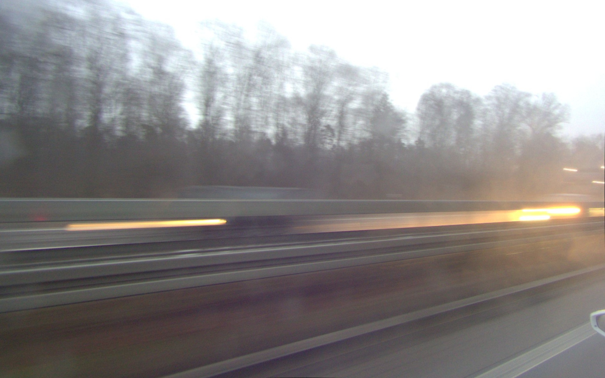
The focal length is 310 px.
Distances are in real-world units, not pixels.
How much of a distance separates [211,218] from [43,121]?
123 ft

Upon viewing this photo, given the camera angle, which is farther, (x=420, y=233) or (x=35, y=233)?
(x=420, y=233)

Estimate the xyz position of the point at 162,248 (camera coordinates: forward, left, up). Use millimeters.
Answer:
(3364, 1542, -596)

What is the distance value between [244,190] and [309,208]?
862mm

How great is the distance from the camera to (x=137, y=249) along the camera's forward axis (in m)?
3.14

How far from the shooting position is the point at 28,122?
26479 mm

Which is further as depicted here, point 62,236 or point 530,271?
point 530,271

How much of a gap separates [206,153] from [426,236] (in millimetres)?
35268

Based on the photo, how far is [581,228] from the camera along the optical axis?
7.34 meters

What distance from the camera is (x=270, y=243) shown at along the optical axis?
4.10 meters

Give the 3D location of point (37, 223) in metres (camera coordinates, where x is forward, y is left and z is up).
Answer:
(2.59, 2.24, -0.26)

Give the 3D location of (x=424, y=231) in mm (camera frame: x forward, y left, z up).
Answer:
(5568, -2151, -690)

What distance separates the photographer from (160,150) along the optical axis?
3154cm

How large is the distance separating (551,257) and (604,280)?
2.84 ft

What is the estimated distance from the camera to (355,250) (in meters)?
4.11

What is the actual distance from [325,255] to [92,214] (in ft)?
8.17

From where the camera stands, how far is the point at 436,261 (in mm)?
5962

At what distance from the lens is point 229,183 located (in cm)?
359

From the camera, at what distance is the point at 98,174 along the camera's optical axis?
2.79 metres

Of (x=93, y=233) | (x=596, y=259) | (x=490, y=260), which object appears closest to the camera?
(x=93, y=233)

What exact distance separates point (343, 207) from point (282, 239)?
0.94m

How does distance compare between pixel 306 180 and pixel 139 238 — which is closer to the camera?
pixel 139 238

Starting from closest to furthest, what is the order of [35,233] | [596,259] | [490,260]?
[35,233], [490,260], [596,259]
